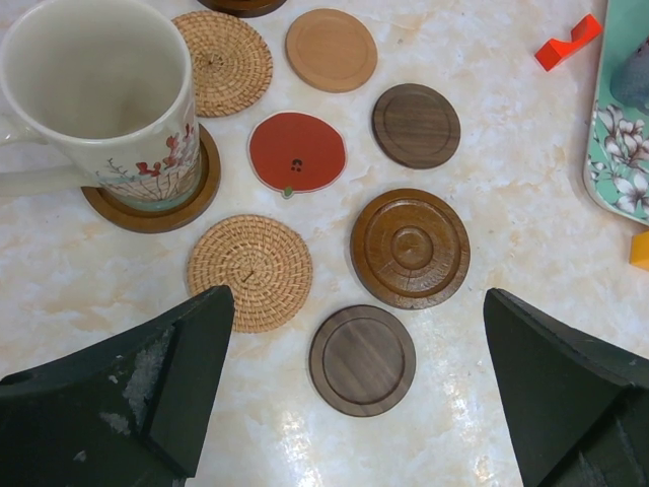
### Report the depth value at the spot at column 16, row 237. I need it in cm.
The depth is 35.0 centimeters.

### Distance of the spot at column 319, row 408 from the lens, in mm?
Roughly 352 millimeters from the viewpoint.

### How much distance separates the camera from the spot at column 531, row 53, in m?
Close to 0.470 meters.

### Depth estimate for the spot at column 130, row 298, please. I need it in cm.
Looks like 35.1 centimeters.

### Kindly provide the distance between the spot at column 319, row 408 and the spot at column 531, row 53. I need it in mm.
Around 433 millimeters, point to point.

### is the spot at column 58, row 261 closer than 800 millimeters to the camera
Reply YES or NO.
YES

